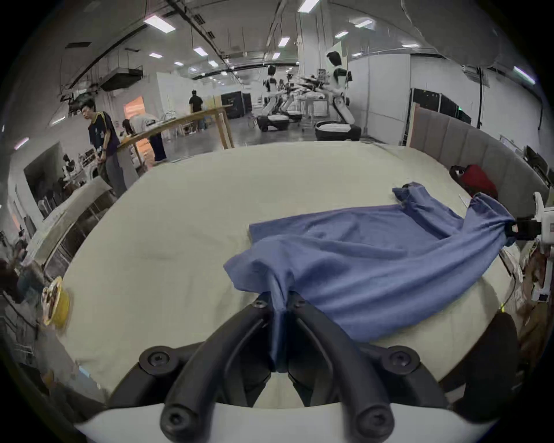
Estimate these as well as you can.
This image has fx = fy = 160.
The spot at (220, 154) sits 34.4in from the camera.
Looking through the camera, the spot at (181, 247) is about 13.4in away.
Of the spot at (377, 136) and the spot at (331, 171), the shallower in depth is the spot at (331, 171).
